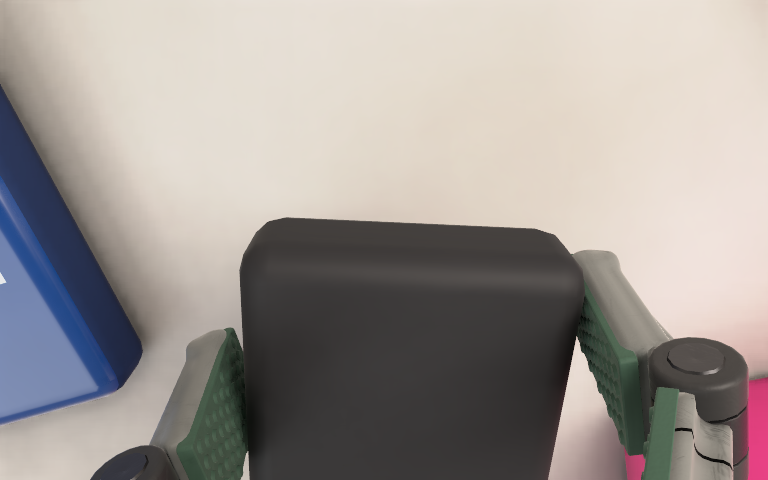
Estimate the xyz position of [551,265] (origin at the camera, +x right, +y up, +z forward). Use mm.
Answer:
(37, -6, 127)

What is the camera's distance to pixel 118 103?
190 mm

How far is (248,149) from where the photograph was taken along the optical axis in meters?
0.196

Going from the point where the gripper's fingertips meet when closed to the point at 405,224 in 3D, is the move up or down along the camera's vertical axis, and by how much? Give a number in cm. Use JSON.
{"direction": "up", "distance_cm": 3.2}

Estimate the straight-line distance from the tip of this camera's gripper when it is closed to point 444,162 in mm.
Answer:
71

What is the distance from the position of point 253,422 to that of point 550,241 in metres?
0.084

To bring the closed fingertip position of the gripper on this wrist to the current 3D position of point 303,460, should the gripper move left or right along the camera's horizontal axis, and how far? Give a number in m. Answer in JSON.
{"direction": "left", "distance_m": 0.026}

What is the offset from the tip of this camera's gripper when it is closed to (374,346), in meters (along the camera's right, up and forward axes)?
(-0.008, 0.004, -0.026)

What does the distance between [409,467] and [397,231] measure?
0.194 ft

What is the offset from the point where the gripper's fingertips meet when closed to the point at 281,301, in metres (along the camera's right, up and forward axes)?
(-0.028, 0.014, -0.030)

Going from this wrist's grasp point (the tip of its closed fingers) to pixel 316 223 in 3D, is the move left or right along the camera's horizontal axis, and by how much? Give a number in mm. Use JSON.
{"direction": "left", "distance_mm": 22}

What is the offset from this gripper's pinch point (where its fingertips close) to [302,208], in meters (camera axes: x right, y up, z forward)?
(-0.035, 0.039, 0.048)

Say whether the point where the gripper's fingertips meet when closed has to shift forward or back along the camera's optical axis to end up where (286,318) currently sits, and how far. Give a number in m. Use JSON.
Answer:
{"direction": "back", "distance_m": 0.028}

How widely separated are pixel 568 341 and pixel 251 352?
0.239 ft

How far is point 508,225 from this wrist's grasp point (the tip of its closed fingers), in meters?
0.072

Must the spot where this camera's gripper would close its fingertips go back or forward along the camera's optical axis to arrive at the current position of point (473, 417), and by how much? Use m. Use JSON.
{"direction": "back", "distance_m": 0.018}

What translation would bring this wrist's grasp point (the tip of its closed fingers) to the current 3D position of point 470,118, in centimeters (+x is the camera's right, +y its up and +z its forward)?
(2.3, 6.9, 3.7)

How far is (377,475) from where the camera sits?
144 mm

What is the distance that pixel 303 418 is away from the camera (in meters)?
0.138

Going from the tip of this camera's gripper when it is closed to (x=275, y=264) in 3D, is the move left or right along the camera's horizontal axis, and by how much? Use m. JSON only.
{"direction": "left", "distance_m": 0.029}
